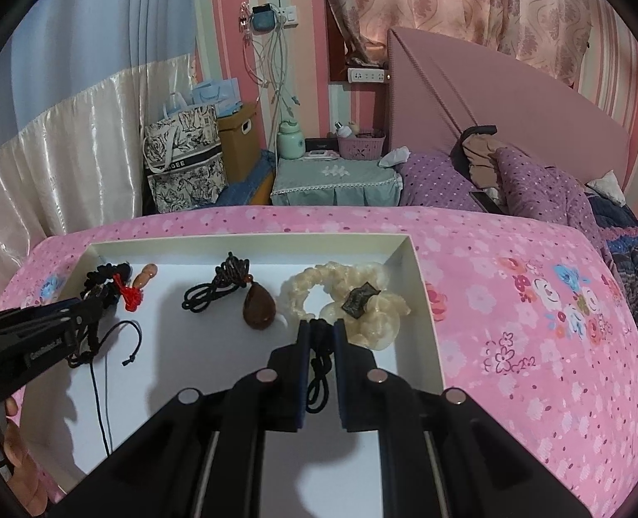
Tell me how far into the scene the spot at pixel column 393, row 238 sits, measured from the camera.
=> The spot at pixel column 393, row 238 sits about 186 millimetres away.
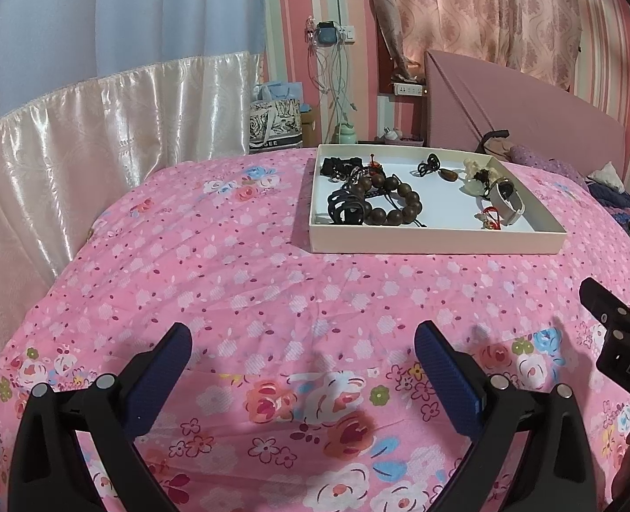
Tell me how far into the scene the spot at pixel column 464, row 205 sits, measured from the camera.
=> The spot at pixel column 464, row 205 sits about 337 millimetres away.
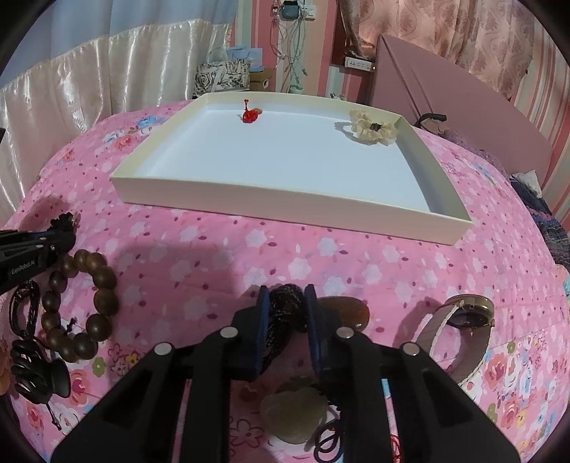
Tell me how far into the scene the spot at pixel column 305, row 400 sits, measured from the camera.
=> The spot at pixel column 305, row 400 sits about 88 millimetres away.
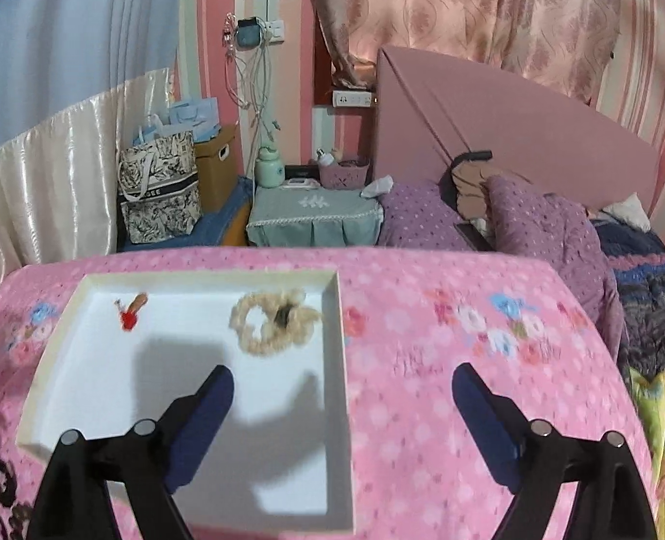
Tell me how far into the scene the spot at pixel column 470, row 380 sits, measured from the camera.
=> The spot at pixel column 470, row 380 sits about 88 millimetres away.
